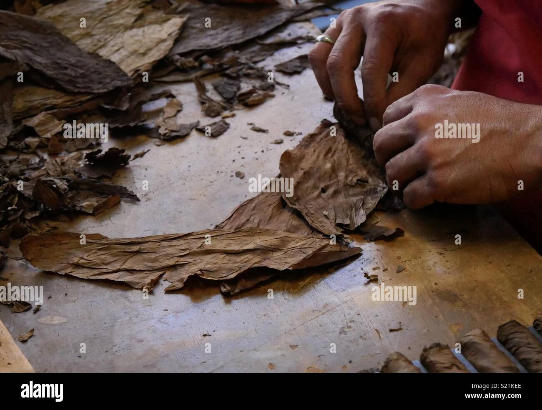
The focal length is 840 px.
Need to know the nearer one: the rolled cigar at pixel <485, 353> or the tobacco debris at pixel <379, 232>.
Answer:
the rolled cigar
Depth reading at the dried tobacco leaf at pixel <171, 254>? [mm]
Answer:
682 mm
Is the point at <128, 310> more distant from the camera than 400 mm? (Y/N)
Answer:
Y
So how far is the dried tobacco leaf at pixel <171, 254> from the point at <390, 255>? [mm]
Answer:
176 mm
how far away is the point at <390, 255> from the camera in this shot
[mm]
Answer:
670 mm
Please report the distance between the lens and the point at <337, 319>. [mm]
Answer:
621 mm
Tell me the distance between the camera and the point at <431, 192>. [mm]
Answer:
659 mm
